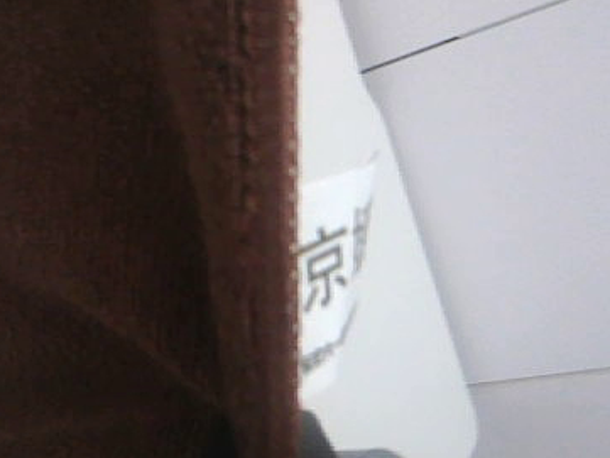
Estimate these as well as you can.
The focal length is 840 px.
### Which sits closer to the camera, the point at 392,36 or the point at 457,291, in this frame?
The point at 392,36

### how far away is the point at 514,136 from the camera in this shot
About 0.901 m

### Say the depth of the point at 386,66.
About 0.906 m

